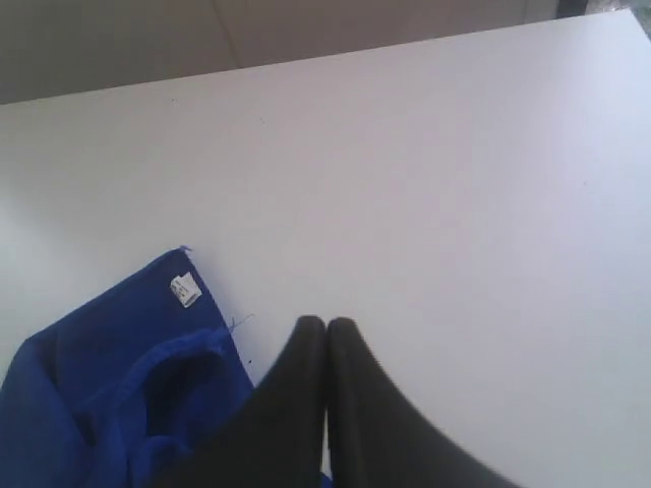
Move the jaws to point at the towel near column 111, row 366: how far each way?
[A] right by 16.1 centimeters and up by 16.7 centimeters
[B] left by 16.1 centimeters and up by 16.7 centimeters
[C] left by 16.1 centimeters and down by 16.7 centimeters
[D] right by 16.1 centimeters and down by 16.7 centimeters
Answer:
[C]
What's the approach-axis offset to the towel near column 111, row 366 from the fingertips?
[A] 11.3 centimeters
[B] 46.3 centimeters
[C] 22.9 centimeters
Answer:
[C]
